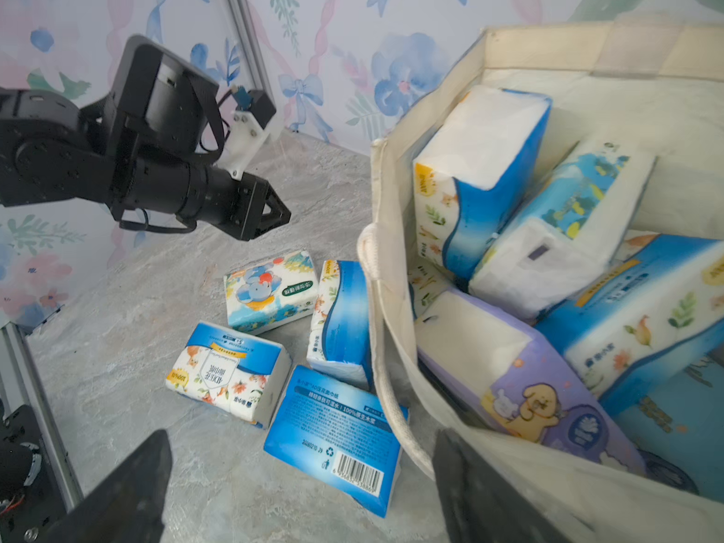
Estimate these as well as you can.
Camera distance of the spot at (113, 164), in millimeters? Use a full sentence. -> From where the picture was taken, the spot at (113, 164) is about 211 mm away.
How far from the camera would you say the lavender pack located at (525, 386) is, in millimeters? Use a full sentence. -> Relative to the camera, the lavender pack located at (525, 386) sits at a depth of 198 mm.
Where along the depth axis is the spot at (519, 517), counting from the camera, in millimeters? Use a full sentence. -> Measured from the camera, the spot at (519, 517) is 68 mm away.
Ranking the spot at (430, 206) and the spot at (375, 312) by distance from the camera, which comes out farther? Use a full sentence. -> Between the spot at (430, 206) and the spot at (375, 312), the one lying at greater depth is the spot at (430, 206).
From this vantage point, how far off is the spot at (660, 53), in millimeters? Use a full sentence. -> The distance between the lens and the spot at (660, 53) is 262 mm.
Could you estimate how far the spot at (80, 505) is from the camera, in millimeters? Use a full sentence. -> Looking through the camera, the spot at (80, 505) is about 57 mm away.
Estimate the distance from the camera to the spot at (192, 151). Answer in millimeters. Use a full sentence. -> The camera sees the spot at (192, 151) at a depth of 251 mm.
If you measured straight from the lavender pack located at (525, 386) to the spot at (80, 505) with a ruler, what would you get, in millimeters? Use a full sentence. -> distance from the lavender pack located at (525, 386) to the spot at (80, 505) is roughly 207 mm
